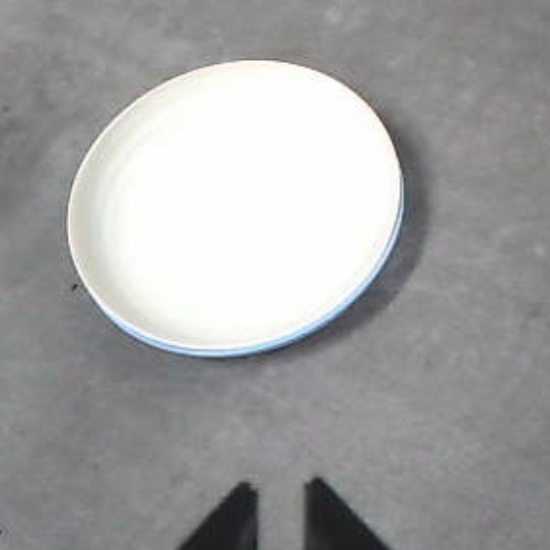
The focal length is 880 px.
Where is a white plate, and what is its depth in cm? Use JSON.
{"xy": [233, 205], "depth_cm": 54.6}
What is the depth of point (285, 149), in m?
0.558
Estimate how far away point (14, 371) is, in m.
0.529
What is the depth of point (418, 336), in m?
0.483
